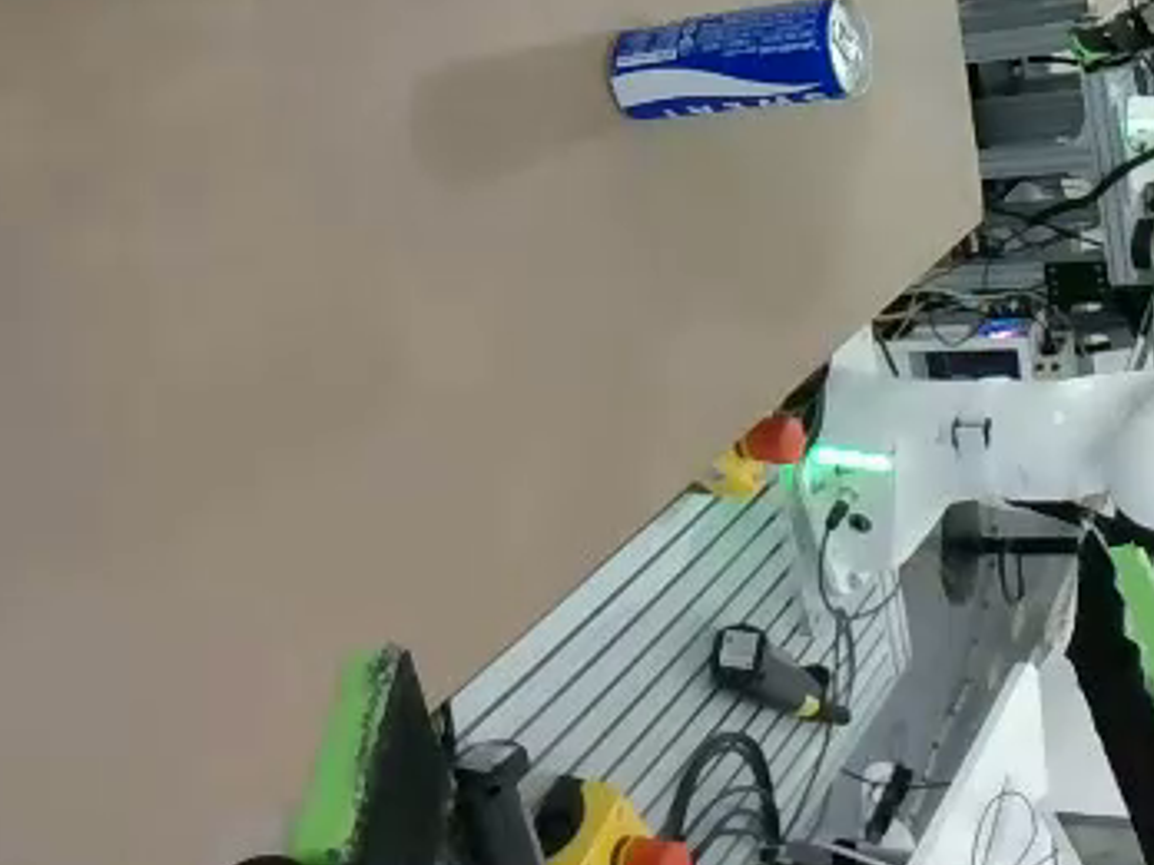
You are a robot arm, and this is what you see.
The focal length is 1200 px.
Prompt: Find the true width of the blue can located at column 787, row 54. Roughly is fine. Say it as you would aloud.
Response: five centimetres

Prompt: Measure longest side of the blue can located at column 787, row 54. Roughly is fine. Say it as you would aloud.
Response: thirteen centimetres

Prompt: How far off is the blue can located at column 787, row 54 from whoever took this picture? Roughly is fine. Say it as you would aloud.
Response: fifty-eight centimetres

